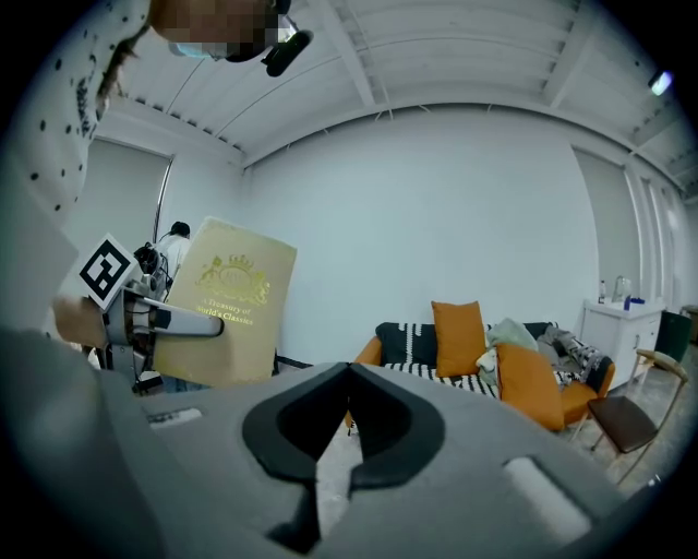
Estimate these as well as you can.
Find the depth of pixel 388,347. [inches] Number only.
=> 46.7
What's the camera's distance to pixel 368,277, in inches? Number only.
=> 53.5
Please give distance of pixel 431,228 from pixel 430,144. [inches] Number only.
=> 31.7
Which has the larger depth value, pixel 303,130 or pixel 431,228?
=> pixel 303,130
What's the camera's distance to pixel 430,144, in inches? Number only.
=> 44.9
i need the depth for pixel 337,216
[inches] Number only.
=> 57.2
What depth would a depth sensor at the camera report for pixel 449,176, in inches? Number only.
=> 43.5
